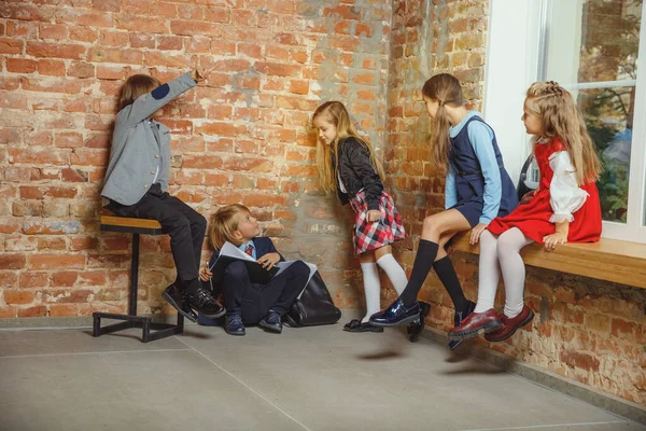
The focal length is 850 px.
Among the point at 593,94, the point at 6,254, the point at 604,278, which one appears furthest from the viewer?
the point at 6,254

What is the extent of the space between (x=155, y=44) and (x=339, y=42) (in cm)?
117

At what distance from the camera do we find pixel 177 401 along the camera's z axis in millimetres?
3432

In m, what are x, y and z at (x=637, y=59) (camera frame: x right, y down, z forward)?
(1.39, -0.69, 3.73)

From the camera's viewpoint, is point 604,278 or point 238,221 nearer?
point 604,278

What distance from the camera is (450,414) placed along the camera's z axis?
3418mm

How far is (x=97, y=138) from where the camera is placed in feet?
15.9

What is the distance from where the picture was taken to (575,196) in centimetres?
356

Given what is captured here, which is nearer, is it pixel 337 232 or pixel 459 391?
pixel 459 391

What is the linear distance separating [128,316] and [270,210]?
1157 mm

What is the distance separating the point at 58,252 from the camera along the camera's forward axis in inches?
189

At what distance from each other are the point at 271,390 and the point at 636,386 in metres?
1.53

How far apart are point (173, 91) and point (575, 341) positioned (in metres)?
2.40

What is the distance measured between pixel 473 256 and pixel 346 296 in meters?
1.20

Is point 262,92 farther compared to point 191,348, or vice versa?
point 262,92

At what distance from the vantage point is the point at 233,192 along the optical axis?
5.18 metres

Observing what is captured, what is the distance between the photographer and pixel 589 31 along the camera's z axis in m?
4.04

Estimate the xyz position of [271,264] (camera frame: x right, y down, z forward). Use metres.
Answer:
(-0.31, 0.29, 5.05)

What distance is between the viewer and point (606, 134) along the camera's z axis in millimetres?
3920

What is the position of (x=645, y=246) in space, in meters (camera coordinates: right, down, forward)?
(1.37, 0.13, 3.59)

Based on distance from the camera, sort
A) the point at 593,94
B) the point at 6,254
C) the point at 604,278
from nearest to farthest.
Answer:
the point at 604,278 < the point at 593,94 < the point at 6,254

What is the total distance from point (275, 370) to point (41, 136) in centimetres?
192

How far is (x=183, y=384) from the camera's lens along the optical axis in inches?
146
